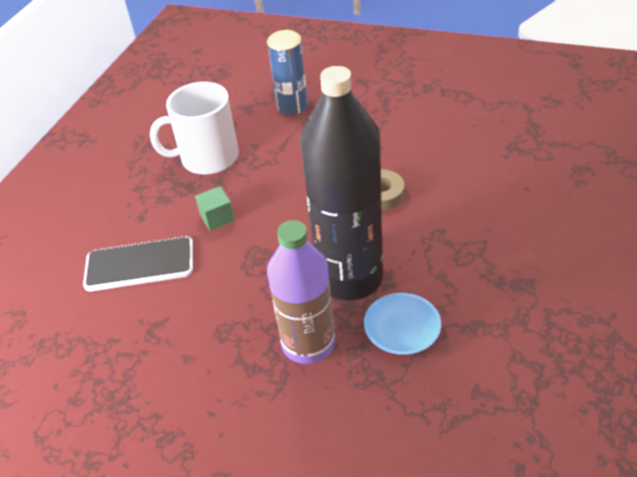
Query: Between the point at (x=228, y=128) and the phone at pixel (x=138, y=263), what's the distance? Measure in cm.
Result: 25.4 cm
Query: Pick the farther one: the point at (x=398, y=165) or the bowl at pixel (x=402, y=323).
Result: the point at (x=398, y=165)
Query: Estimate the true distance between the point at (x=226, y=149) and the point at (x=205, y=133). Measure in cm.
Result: 5.1 cm
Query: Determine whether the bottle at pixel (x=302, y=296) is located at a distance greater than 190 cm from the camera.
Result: no
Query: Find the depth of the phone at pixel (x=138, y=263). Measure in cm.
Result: 98.3 cm
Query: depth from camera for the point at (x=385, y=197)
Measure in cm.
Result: 102.2 cm
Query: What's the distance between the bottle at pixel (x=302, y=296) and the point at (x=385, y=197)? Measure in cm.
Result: 30.3 cm
